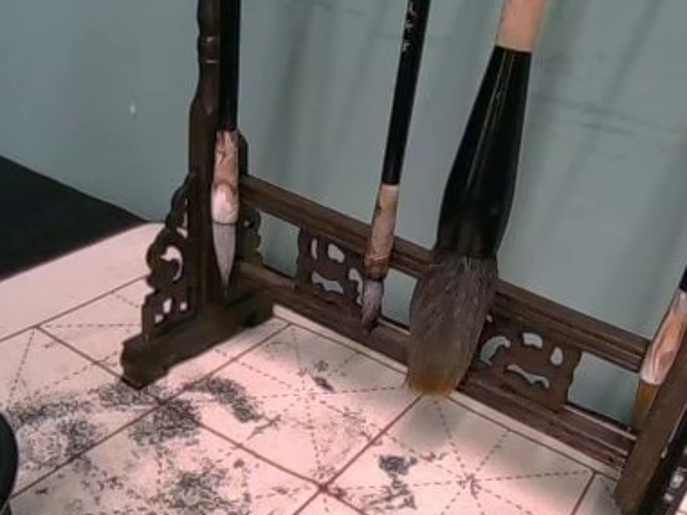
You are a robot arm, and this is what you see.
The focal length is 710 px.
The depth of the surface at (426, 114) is 39.6 centimeters.
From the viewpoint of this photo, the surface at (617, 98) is 33.6 centimeters away.
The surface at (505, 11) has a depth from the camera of 22.9 centimeters.
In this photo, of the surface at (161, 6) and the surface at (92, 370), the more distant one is the surface at (161, 6).
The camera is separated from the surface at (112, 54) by 51.5 centimeters.
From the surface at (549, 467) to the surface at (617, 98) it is 18.4 centimeters.
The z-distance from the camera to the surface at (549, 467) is 33.9 centimeters.
